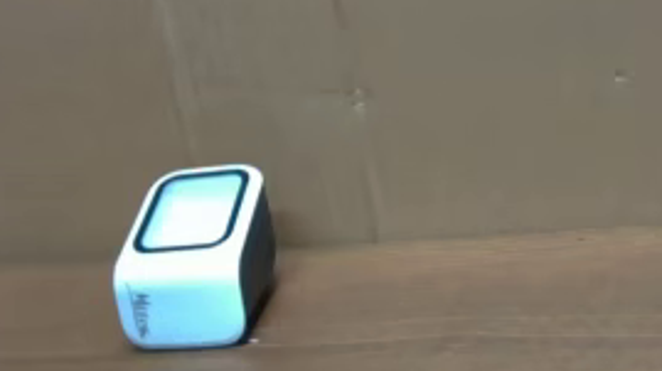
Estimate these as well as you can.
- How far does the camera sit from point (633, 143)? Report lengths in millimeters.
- I'd estimate 570 mm.
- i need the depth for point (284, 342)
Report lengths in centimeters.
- About 52.3 cm.
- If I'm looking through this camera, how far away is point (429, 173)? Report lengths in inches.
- 24.5 in, roughly.
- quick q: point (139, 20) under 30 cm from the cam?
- nope
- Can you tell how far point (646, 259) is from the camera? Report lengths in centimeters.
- Maybe 54.1 cm.
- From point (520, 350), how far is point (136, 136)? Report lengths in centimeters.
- It comes to 37.5 cm.
